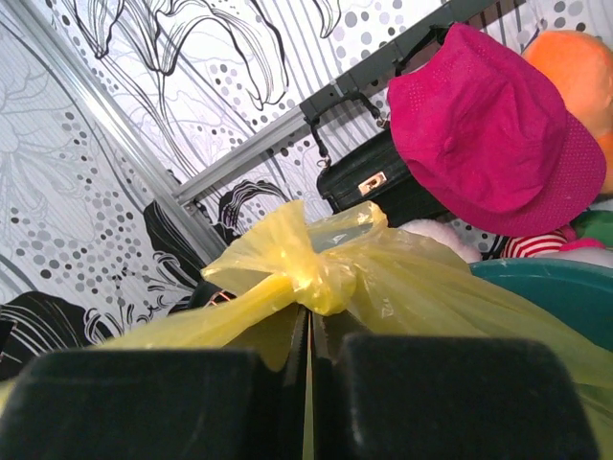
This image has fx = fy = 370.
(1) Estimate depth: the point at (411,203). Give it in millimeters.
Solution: 527
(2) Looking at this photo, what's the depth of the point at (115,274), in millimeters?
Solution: 663
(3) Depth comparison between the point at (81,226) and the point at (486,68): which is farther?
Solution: point at (81,226)
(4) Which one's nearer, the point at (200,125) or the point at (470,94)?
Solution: point at (470,94)
